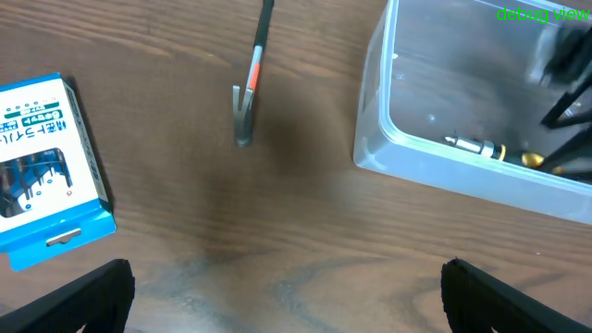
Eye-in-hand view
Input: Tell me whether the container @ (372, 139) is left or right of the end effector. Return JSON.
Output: {"value": "right"}
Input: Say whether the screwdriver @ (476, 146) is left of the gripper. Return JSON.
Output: {"value": false}
